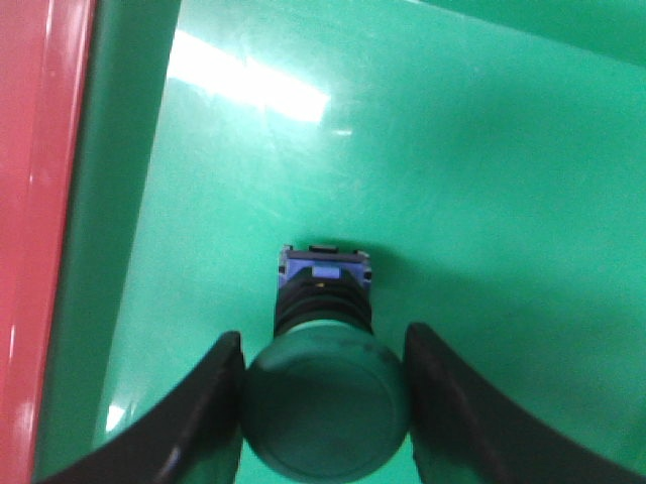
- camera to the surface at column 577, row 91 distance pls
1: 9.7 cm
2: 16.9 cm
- 2
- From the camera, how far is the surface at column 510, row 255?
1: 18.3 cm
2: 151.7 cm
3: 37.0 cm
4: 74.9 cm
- 1
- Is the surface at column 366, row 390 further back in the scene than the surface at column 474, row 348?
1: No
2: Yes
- 1
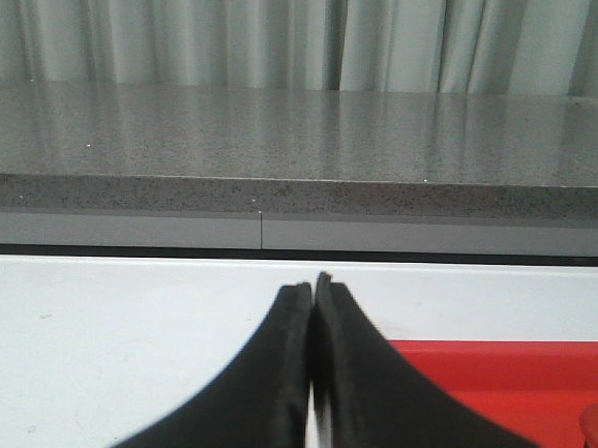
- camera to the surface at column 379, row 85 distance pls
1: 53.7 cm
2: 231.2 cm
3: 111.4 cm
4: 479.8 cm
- 3
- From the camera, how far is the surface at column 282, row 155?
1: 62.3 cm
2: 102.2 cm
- 1
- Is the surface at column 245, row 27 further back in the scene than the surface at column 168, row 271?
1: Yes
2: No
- 1
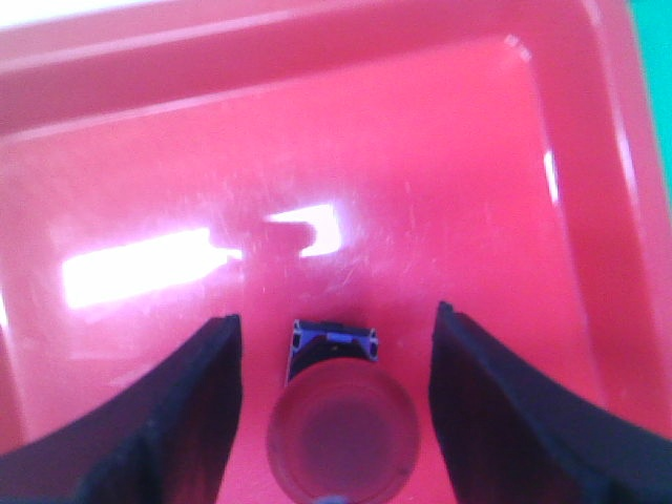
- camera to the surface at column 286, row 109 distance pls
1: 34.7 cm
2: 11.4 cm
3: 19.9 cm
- 3
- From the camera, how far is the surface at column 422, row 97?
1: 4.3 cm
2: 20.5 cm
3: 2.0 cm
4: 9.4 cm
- 2
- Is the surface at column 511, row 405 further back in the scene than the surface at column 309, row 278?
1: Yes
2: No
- 2
